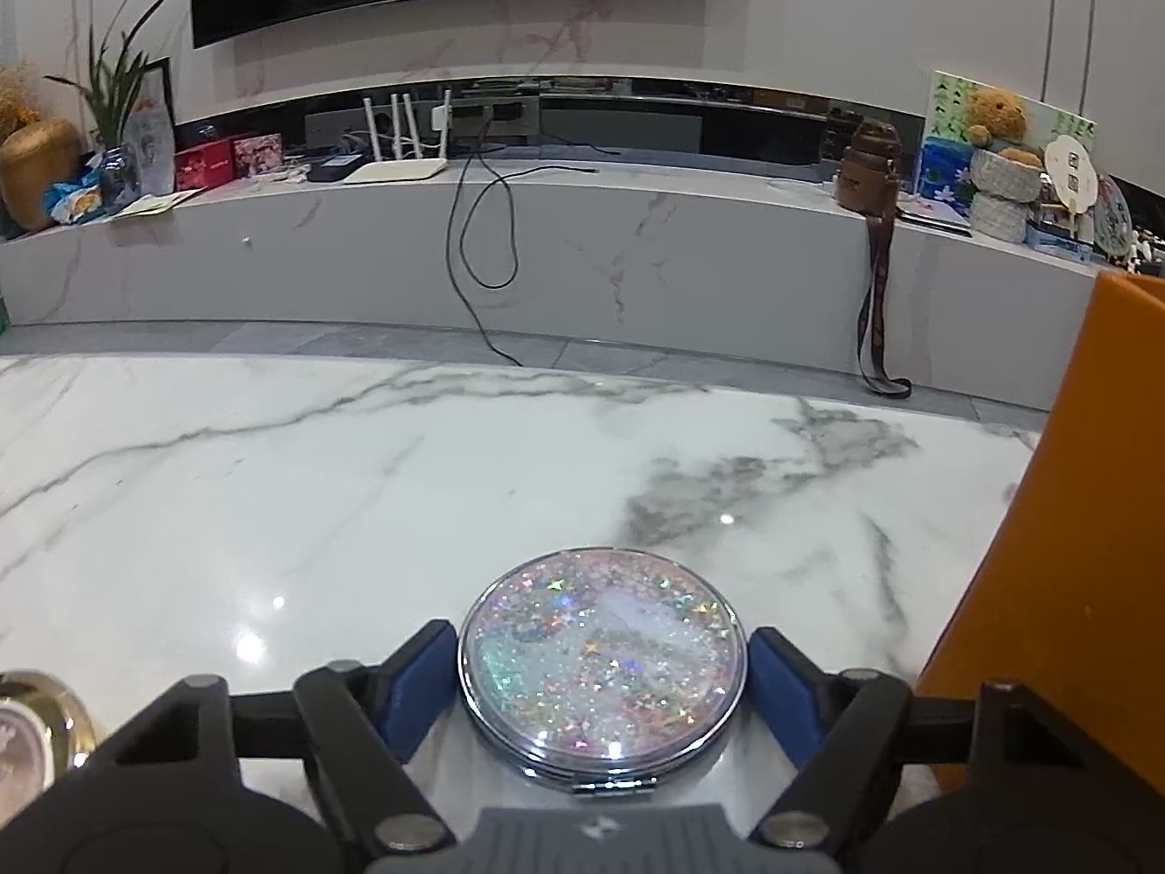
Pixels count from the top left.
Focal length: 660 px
Check whether the width of the glitter compact is under 0.09m.
Yes
Please tell me the depth of the glitter compact as seen from the camera. Measure in m.
Approximately 0.127m.
If I drew a straight line from the glitter compact located at (603, 670) to the orange box located at (1155, 562), how long would it be (m)?
It comes to 0.103m.
